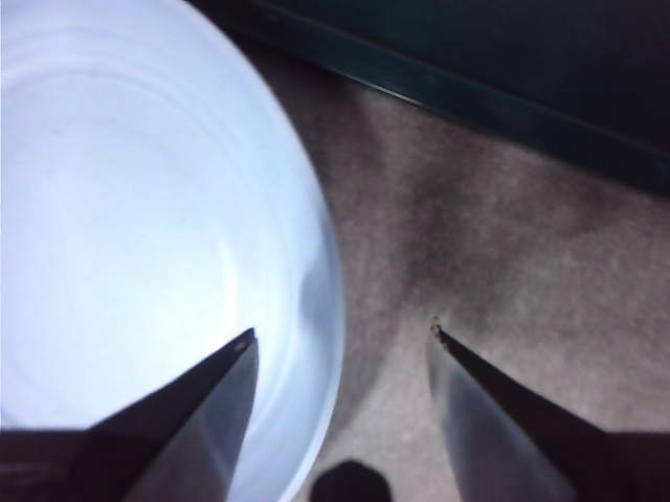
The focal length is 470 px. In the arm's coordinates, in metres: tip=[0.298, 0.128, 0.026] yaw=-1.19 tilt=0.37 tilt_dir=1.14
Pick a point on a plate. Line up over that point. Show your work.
Plate: pixel (137, 209)
Spot straight below the gripper: (342, 340)
Gap right in the picture ≈ -0.076 m
Gap up in the picture ≈ 0.036 m
Picture right, in the arm's axes = (cos(yaw), sin(yaw)) = (cos(-1.19), sin(-1.19)) = (0.372, -0.928)
Picture up, in the arm's axes = (-sin(yaw), cos(yaw)) = (0.928, 0.372)
Move = gap right · picture right + gap up · picture up = -0.076 · (0.372, -0.928) + 0.036 · (0.928, 0.372) = (0.005, 0.084) m
New position = tip + move = (0.298, 0.128) + (0.005, 0.084) = (0.303, 0.212) m
Length of the move = √(0.005² + 0.084²) = 0.084 m
Lined up to begin with (within 0.02 m)? 0.084 ≥ 0.02, so no
